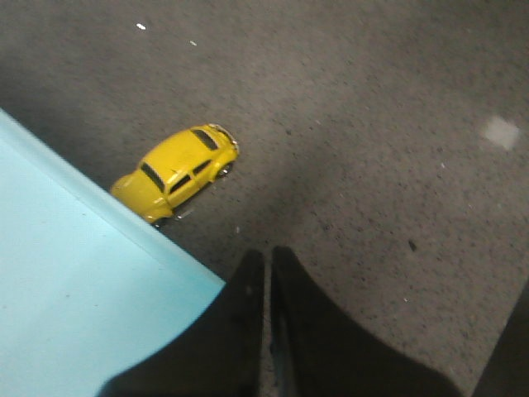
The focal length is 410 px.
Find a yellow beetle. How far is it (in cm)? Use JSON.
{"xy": [199, 155], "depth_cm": 30.5}
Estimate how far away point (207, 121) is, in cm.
35.6
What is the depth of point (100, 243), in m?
0.31
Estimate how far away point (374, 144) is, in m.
0.35
